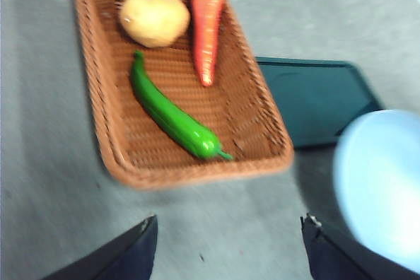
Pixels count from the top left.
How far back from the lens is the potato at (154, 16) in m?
0.370
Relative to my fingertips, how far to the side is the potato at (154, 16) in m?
left by 0.088
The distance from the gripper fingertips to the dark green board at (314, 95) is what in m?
0.418
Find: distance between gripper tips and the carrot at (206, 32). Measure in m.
0.338
